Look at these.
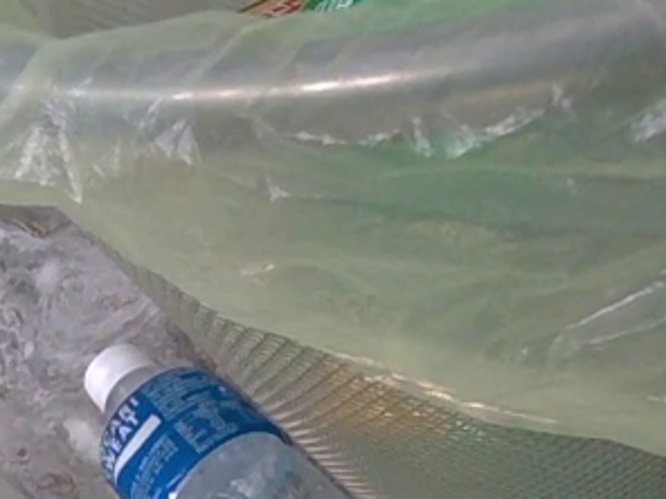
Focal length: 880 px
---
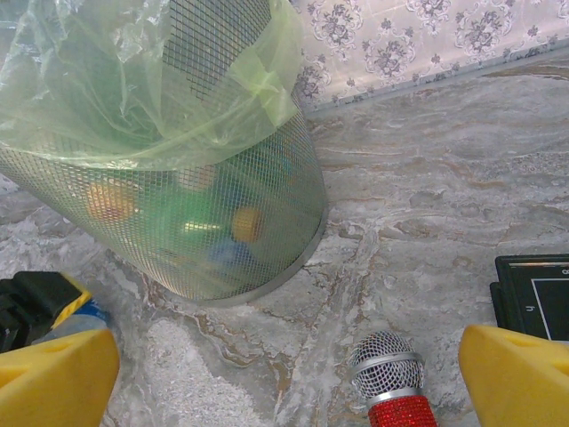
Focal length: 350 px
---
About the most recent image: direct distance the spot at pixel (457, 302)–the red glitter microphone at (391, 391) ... 102 millimeters
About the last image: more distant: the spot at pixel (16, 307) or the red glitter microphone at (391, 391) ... The spot at pixel (16, 307)
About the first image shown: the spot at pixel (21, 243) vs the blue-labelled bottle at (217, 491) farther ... The spot at pixel (21, 243)
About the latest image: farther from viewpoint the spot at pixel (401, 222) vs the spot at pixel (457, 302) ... The spot at pixel (401, 222)
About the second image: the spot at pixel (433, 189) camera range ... 350 millimeters
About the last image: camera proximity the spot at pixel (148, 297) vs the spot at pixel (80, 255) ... The spot at pixel (148, 297)
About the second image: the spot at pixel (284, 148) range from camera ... 262 millimeters
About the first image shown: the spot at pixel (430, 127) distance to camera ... 78 millimeters
